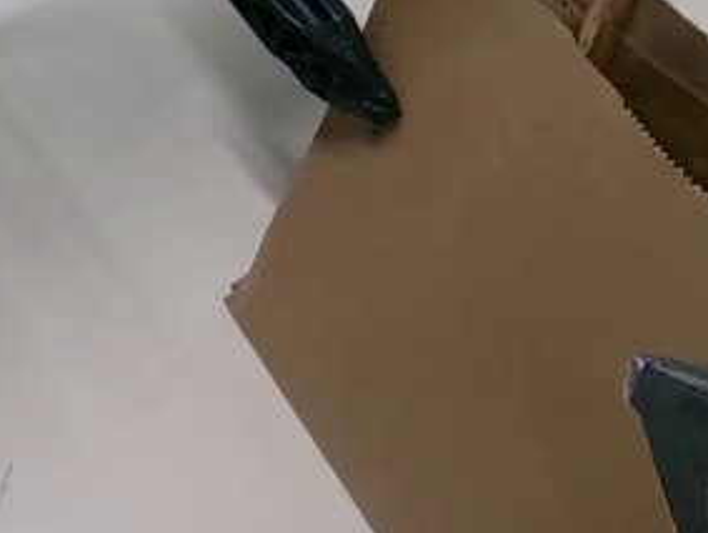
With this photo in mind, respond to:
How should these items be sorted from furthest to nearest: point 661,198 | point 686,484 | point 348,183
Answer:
point 348,183 → point 661,198 → point 686,484

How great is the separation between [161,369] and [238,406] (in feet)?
0.098

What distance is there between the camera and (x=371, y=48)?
279 millimetres

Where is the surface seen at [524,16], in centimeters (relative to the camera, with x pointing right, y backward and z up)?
(3.8, -23.4, 5.7)

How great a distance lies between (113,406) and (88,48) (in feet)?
0.548

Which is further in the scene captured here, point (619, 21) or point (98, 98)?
point (98, 98)

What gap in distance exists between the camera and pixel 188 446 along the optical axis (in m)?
0.314

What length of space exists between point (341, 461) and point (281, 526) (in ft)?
0.092

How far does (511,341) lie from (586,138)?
54 millimetres

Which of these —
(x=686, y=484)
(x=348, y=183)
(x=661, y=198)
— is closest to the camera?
(x=686, y=484)

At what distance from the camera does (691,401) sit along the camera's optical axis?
0.098m

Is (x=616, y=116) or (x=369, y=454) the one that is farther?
(x=369, y=454)

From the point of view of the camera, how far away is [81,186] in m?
0.371

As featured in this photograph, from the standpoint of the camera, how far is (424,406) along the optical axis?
27.9cm

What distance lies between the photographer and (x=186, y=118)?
0.394 m

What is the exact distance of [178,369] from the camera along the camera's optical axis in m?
0.330

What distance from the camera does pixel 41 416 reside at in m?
0.315

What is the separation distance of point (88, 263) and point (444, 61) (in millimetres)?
159

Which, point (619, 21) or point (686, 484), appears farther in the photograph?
point (619, 21)

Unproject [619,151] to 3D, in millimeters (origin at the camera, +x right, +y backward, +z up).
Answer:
(54, -216, 24)

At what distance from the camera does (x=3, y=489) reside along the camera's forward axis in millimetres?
299

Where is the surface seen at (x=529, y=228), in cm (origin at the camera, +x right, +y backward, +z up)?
(4.0, -23.9, 0.9)

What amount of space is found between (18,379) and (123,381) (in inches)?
1.41
